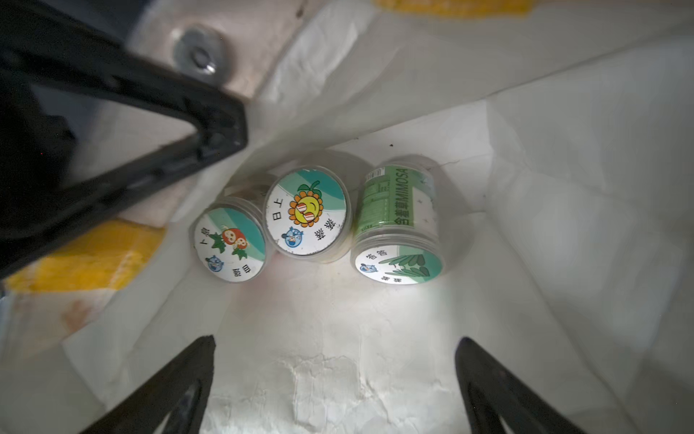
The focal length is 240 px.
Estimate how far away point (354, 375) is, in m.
0.215
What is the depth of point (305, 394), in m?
0.210
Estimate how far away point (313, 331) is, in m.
0.249
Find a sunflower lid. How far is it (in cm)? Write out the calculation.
Location: (307, 199)
Edge pixels: (265, 211), (347, 210)
Apparent span = √((347 − 265)² + (211 − 210)²) = 82 px
Real span ≈ 7.5 cm
Depth = focal length × real span / apparent span = 240 × 7.5 / 82 = 22.0 cm
